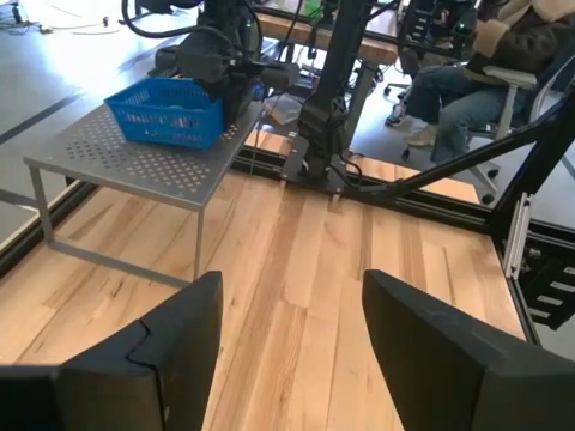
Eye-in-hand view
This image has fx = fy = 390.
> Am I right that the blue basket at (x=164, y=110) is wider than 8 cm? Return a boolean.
true
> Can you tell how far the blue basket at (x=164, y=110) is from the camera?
Roughly 48.6 cm.
